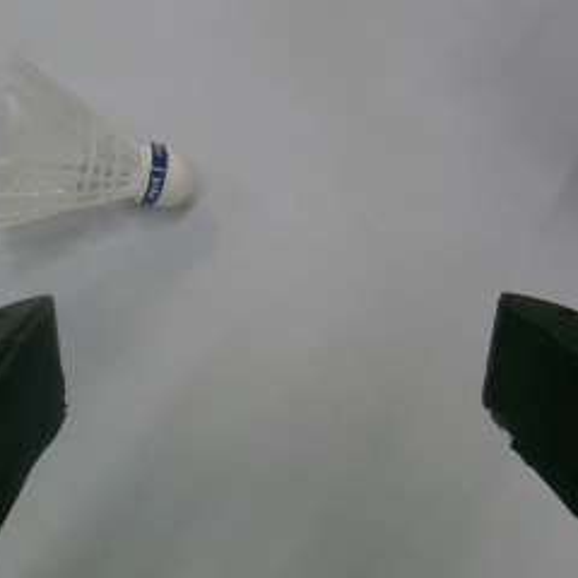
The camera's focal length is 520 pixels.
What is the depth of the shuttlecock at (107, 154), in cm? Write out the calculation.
True span ≈ 7.4 cm
Edges: (0, 140), (189, 166)
Span in pixels = √((189 − 0)² + (166 − 140)²) = 191 px
Distance = focal length × true span / span in pixels = 520 × 7.4 / 191 = 20.1 cm
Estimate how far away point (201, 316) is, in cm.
21.8
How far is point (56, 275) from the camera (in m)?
0.212
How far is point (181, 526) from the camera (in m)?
0.190
